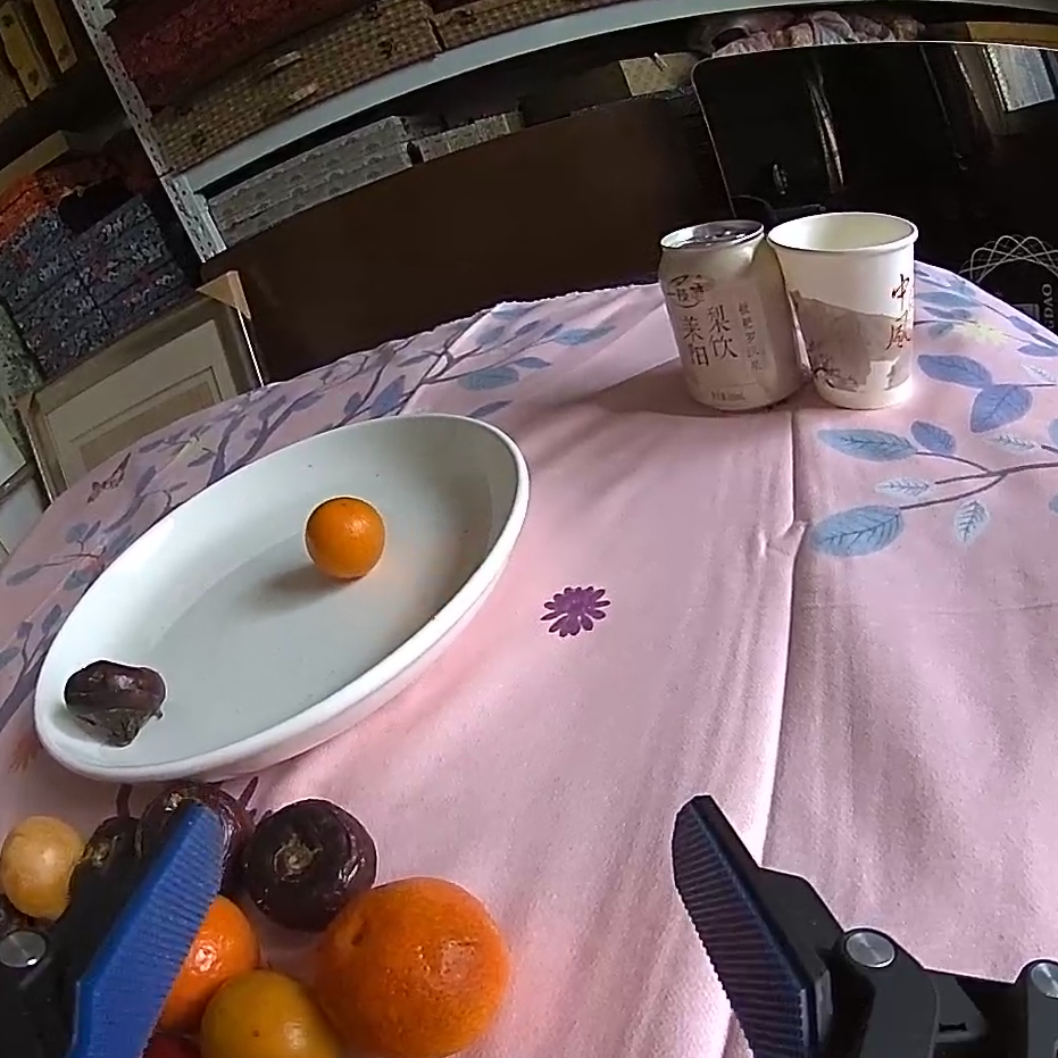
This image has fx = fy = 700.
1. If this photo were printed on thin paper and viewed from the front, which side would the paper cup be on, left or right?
right
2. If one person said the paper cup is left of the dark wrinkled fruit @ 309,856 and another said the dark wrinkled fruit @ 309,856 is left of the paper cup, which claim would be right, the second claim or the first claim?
the second claim
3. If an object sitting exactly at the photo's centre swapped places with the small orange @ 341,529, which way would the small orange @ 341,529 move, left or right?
right
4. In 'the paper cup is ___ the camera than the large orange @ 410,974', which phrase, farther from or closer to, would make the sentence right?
farther from
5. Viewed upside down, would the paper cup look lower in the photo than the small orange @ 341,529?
yes
